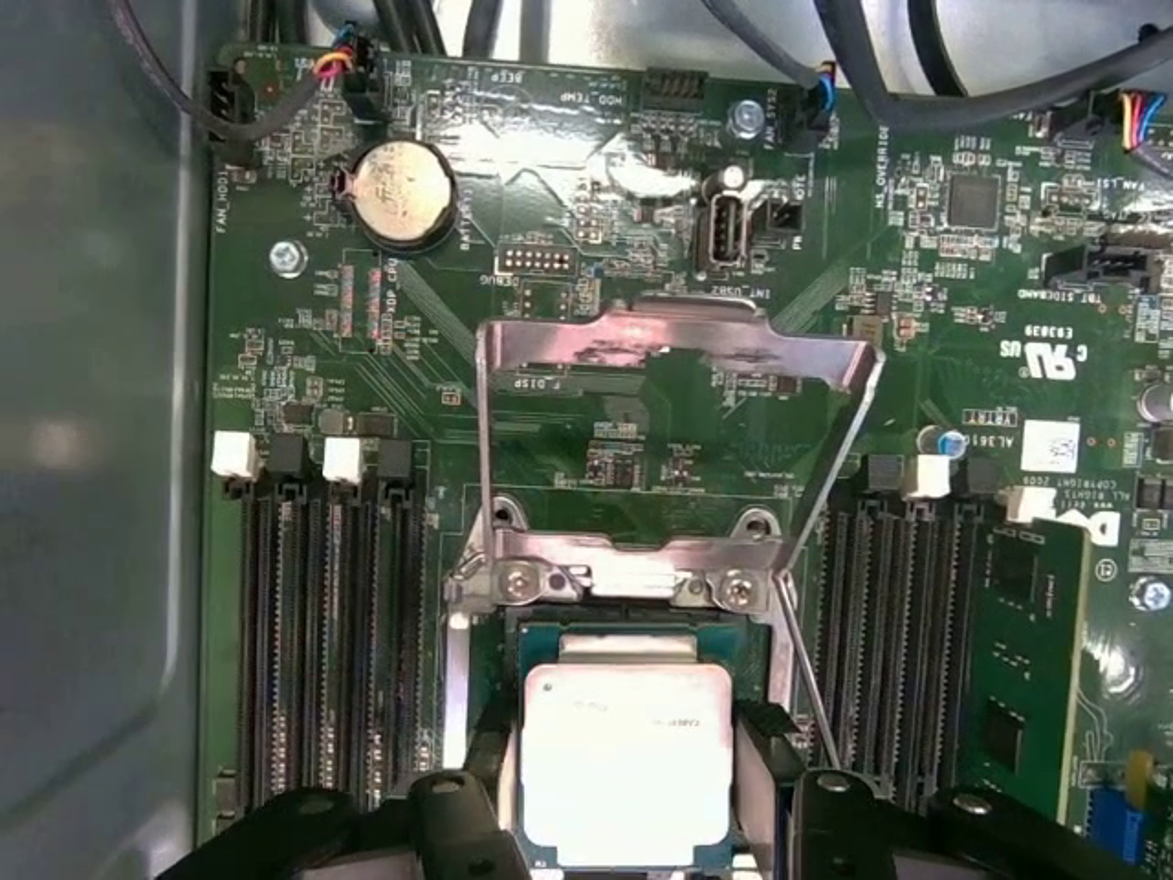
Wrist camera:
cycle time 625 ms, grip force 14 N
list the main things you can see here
motherboard, CPU, socket frame, RAM slots, memory module, coin cell battery, cables, gripper fingers
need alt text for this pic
A robot gripper with its fingers around a processor at the open socket of a green motherboard.
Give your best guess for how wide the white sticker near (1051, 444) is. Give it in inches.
0.5in
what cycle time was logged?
The logged cycle time was 625 ms.
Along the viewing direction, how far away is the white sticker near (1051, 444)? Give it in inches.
6.5in
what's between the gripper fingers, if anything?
a CPU, at the socket
